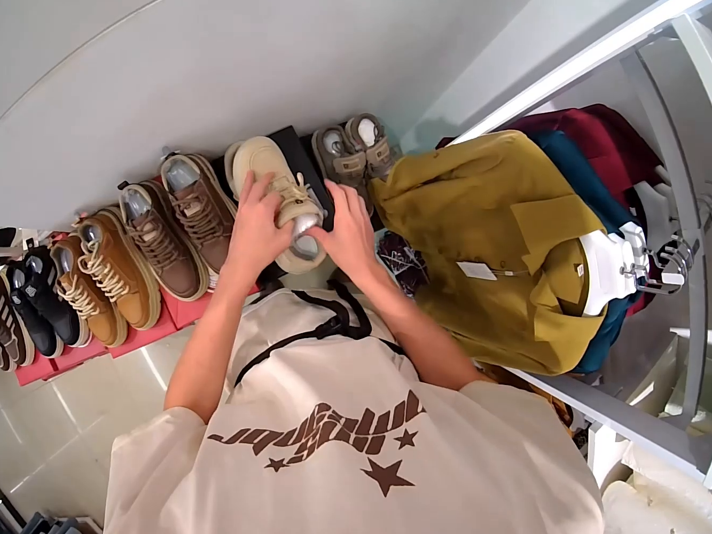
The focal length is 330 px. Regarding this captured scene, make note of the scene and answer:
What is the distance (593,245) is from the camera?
1.143ft

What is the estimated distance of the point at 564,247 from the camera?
0.424 meters

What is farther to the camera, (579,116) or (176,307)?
(176,307)

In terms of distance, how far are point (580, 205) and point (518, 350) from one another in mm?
340

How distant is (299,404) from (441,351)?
0.242m

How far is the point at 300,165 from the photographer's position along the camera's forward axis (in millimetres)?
726

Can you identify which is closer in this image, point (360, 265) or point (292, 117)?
point (360, 265)

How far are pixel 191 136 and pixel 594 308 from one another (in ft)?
2.491

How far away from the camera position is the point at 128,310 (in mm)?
566

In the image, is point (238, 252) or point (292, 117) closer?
point (238, 252)

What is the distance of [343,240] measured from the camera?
538mm

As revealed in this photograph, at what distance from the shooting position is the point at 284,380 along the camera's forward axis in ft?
1.223

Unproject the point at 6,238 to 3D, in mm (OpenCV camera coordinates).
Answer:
(-901, -83, 489)

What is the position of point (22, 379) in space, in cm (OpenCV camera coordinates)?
(-96.5, 33.7, 54.7)

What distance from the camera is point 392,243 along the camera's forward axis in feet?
4.738

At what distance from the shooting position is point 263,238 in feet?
1.519

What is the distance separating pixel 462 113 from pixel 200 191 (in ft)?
2.964

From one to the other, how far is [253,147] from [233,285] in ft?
0.855

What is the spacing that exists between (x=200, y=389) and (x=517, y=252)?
537 millimetres

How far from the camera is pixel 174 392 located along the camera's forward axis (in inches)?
15.59

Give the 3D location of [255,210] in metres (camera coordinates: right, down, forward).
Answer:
(-0.147, -0.084, 0.467)
